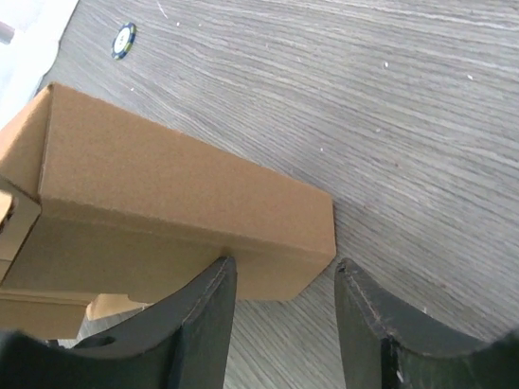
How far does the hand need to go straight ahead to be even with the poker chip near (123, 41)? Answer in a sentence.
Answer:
Projected onto the approach axis, the distance from the fingertips to the poker chip near (123, 41) comes to 31.8 cm.
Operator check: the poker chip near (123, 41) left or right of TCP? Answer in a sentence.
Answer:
Measured against the claw, the poker chip near (123, 41) lies left.
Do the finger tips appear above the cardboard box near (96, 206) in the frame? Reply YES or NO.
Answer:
NO.
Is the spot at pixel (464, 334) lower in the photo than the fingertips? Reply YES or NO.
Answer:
YES.
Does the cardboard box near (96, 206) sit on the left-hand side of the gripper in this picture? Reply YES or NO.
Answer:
YES.
